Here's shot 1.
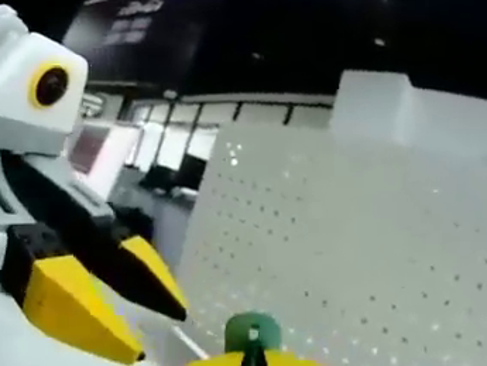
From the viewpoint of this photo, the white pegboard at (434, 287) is 9.2 in away.
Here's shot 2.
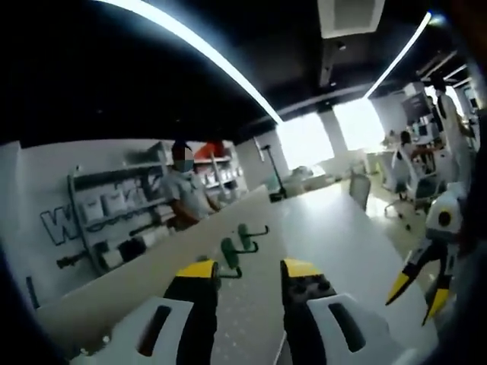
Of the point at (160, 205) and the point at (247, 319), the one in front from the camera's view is the point at (247, 319).
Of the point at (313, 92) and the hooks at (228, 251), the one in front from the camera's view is the hooks at (228, 251).
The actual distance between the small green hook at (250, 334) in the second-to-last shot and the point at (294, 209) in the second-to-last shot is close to 9.9 in.
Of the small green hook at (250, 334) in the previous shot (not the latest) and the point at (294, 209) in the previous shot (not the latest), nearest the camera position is the small green hook at (250, 334) in the previous shot (not the latest).
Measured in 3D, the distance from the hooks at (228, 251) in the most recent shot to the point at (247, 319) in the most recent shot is 4.5 in.
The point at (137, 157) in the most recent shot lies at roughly 92.4 in from the camera.
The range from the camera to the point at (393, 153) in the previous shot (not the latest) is 11.6 in.
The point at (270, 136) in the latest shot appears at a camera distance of 200.3 in.
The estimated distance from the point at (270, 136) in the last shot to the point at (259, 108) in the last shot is 44.0 in.
